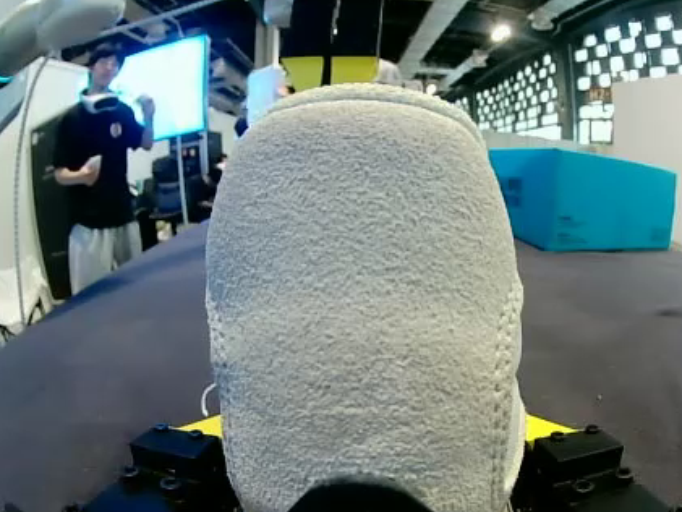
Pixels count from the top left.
| the surface at (535, 42) camera depth (m) | 4.780 |
| the surface at (546, 151) distance to camera (m) | 0.369 |
| depth to the surface at (517, 187) (m) | 0.455 |
| the surface at (170, 271)/the surface at (533, 119) closer to camera | surface at (170, 271) |
| sensor-to-surface at (234, 324) distance (m) | 0.059 |
| the surface at (141, 76) depth value (m) | 1.682 |
| real distance the surface at (170, 271) to the surface at (234, 324) (m) | 0.422 |
